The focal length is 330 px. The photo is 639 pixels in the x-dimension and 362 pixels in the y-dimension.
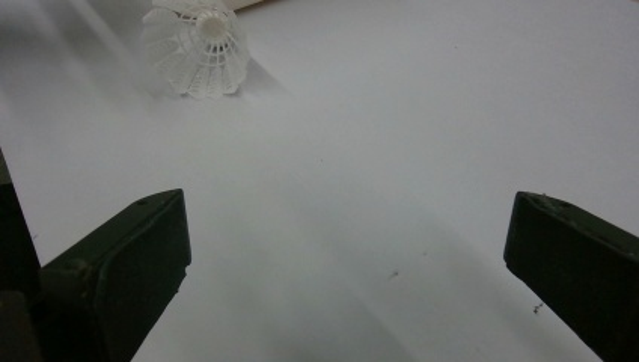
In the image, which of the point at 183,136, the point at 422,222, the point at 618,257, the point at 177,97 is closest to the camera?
the point at 618,257

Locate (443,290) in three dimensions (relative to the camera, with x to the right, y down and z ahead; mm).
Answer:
(55, 47, 142)

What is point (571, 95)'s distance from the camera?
223 mm

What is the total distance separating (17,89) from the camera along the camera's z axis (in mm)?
218

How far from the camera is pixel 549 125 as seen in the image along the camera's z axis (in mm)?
204

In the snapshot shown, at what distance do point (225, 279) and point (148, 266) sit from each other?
0.08m

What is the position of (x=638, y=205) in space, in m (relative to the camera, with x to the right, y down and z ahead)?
(0.167, 0.013, 0.170)

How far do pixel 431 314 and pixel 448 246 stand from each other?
0.111 ft

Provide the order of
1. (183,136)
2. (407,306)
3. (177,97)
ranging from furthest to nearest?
(177,97)
(183,136)
(407,306)

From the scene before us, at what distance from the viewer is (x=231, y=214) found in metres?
0.16

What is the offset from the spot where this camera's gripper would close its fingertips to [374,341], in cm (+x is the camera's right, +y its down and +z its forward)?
(1.3, 5.5, 1.7)

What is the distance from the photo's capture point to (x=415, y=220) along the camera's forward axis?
0.16 metres

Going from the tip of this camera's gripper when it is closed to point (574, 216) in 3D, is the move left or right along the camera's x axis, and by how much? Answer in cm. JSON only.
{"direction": "right", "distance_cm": 5.2}

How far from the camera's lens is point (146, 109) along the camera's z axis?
0.21m

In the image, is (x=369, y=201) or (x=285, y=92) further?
(x=285, y=92)

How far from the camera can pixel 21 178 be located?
0.17 m

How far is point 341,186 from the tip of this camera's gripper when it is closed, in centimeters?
6.3

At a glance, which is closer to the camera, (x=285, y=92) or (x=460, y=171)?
(x=460, y=171)

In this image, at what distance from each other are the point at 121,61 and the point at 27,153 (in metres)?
0.09

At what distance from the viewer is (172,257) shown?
0.08 metres

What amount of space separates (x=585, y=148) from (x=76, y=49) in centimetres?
35.8

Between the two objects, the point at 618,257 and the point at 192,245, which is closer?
the point at 618,257

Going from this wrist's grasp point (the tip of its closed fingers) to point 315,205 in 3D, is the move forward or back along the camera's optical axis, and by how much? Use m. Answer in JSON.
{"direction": "forward", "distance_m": 0.055}

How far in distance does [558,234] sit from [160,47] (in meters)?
0.22

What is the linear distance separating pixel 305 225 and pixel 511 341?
0.10 metres

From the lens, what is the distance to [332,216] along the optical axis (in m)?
0.16

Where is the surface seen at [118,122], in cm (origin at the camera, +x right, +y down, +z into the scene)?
(-12.3, -3.6, 20.0)
